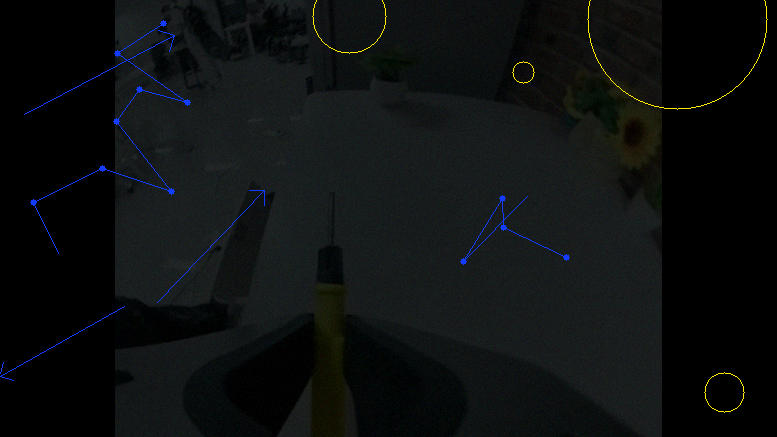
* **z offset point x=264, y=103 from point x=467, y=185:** 61.5 inches
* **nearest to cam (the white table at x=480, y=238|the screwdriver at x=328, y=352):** the screwdriver
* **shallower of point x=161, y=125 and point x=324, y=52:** point x=324, y=52
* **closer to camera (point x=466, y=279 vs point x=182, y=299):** point x=466, y=279
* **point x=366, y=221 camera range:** 7.6 inches
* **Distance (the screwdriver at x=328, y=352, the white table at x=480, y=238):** 6.5 inches
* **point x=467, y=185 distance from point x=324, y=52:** 17.8 inches
